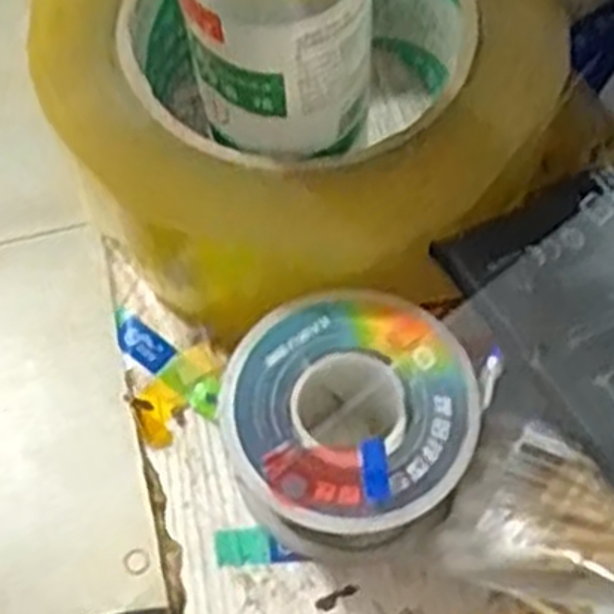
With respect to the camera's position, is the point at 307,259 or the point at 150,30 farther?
the point at 150,30

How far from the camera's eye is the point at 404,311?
0.24 m

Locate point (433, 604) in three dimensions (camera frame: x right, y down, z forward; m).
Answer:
(0.028, 0.066, 0.239)

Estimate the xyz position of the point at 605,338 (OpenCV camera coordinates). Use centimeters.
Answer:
(6.2, 0.7, 22.4)

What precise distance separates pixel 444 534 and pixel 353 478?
0.090ft

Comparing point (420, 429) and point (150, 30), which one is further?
point (150, 30)

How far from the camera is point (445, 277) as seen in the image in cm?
23.5

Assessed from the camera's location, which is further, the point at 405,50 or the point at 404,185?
the point at 405,50

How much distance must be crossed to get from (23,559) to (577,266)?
89.5 centimetres

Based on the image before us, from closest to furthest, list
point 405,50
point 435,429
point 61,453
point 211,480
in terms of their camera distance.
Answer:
point 435,429 < point 211,480 < point 405,50 < point 61,453

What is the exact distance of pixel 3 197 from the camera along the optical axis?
118.2 centimetres

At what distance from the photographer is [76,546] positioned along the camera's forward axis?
1.03 metres

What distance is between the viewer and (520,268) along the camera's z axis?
0.23 m

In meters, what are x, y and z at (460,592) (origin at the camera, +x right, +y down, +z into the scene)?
(0.034, 0.064, 0.240)

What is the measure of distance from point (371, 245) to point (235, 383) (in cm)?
4.2

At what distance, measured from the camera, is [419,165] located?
9.38 inches

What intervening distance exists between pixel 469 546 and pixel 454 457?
0.074ft

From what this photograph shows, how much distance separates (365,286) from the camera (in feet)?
0.78

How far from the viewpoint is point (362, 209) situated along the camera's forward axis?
23.2cm

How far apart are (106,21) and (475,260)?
105mm

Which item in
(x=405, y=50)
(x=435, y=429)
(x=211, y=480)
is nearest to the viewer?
(x=435, y=429)

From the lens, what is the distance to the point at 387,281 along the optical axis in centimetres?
23.7

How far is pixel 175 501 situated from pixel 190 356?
3.6 centimetres
